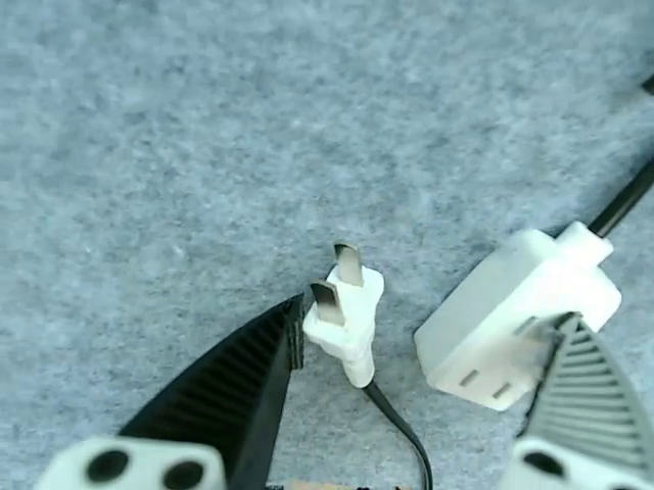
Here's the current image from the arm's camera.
[request] Of the point at (319, 432) and the white outlet socket seen at (516, 317), which lies nearer to the camera?
[reply] The white outlet socket seen at (516, 317), by the look of it.
[request] Of the point at (178, 265) and the point at (64, 113), which lies nearer to the camera?
[reply] The point at (64, 113), by the look of it.
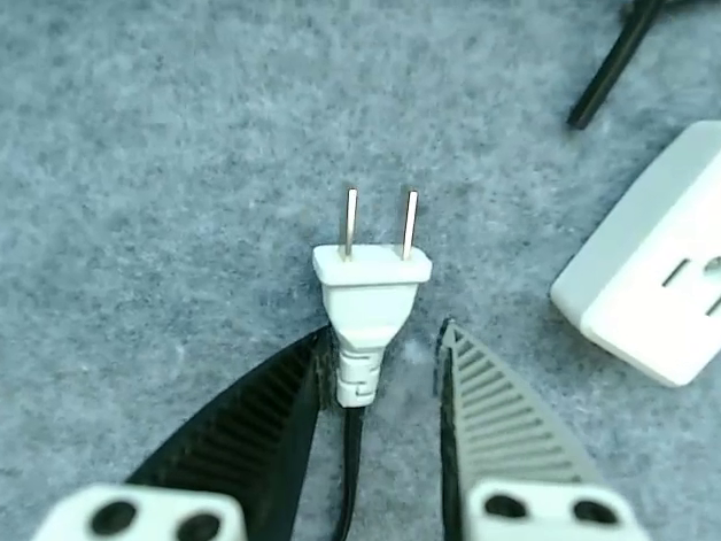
[request] Of the point at (140, 426) and the grey carpet seen at (165, 165), which lies nearer to the camera?
[reply] The grey carpet seen at (165, 165), by the look of it.
[request] Of the point at (584, 379) and the point at (394, 259), which lies nearer to the camera?
[reply] The point at (394, 259), by the look of it.
